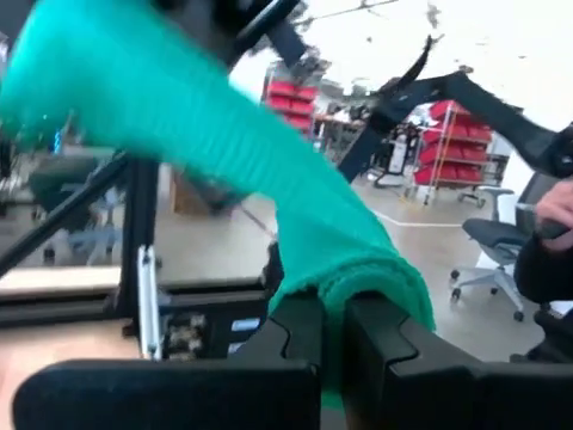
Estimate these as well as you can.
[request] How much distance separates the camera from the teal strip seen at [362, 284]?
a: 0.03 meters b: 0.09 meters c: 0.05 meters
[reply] b: 0.09 meters
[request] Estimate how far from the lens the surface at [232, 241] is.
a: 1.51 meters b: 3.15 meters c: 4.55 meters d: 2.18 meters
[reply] b: 3.15 meters
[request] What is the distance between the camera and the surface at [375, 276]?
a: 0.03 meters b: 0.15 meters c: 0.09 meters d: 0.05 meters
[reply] c: 0.09 meters
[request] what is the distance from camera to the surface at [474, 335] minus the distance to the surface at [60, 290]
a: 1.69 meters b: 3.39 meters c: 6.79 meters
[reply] a: 1.69 meters
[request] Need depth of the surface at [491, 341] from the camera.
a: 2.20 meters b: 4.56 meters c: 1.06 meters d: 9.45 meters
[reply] a: 2.20 meters
